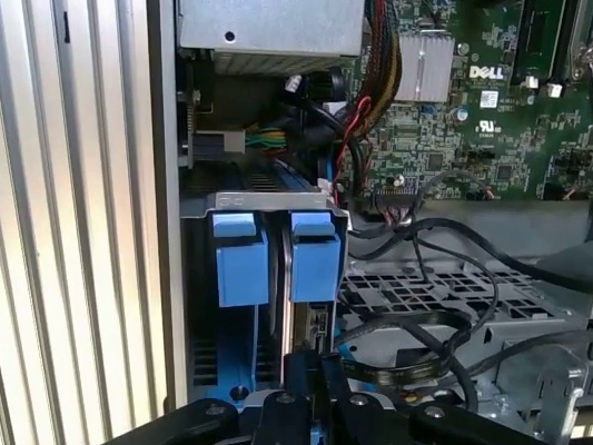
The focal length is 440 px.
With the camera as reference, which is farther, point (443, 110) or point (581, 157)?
point (581, 157)

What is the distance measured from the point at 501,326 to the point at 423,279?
0.076m

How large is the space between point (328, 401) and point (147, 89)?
0.863 ft

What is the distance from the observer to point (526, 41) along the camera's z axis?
319 mm

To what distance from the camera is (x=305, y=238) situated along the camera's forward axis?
0.604 ft

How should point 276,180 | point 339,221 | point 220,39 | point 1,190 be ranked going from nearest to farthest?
point 220,39 → point 339,221 → point 276,180 → point 1,190

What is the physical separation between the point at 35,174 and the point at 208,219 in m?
0.196

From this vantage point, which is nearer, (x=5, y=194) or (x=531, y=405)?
(x=531, y=405)

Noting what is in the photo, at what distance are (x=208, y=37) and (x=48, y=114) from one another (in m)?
0.204

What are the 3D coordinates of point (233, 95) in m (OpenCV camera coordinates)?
(-0.042, -0.084, 0.291)

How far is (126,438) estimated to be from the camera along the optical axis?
86 mm

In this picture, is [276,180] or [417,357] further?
[417,357]

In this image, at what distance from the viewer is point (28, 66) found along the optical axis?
0.284 metres

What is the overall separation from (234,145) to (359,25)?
8.7 cm

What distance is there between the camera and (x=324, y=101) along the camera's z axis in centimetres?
27.4

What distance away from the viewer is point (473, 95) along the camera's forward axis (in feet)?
1.083

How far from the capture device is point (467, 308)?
30.6 centimetres

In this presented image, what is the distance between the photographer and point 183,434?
90 millimetres

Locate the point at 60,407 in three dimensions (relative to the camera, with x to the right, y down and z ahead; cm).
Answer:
(-18.8, 14.8, 33.5)

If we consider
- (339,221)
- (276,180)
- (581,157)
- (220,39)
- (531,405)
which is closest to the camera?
(220,39)

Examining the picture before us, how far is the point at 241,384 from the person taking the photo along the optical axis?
9.31 inches

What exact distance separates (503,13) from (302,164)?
18.7cm

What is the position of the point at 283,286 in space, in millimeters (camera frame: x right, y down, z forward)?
(-6, 28, 192)
